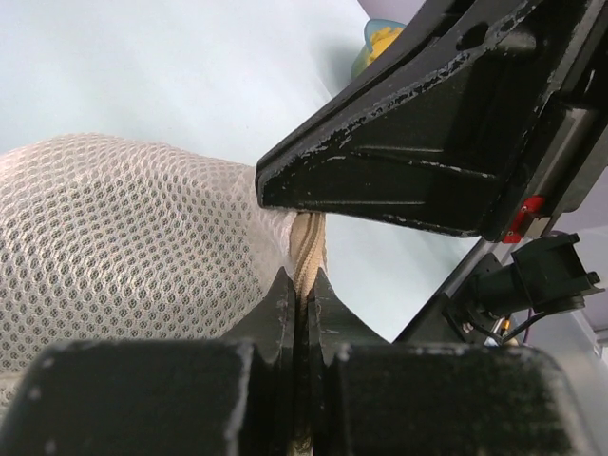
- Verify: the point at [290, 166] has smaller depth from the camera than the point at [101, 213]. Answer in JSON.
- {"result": true}
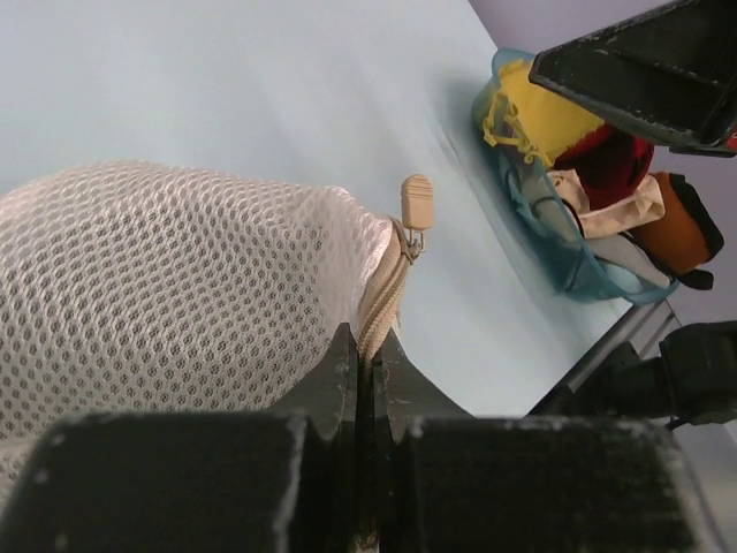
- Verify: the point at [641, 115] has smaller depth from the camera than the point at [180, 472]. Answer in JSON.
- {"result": false}
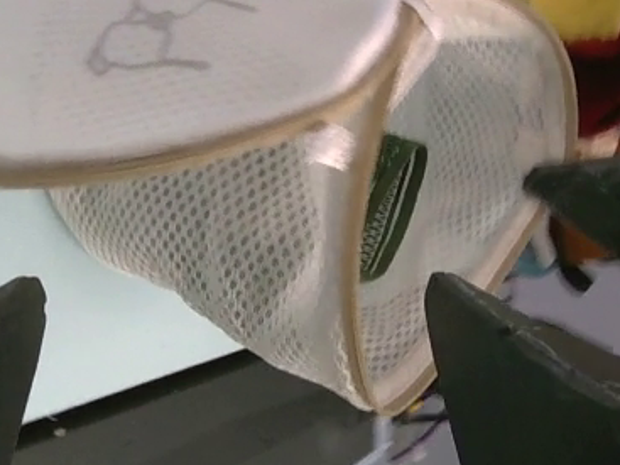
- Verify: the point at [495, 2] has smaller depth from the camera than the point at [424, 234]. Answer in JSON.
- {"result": true}
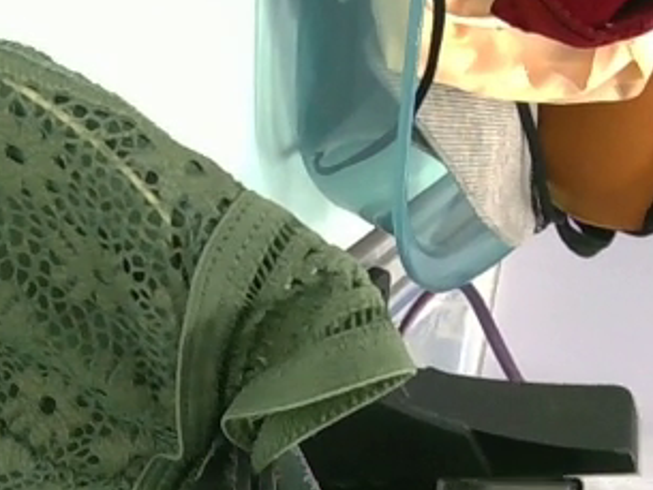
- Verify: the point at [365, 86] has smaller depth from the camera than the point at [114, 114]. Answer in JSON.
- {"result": false}
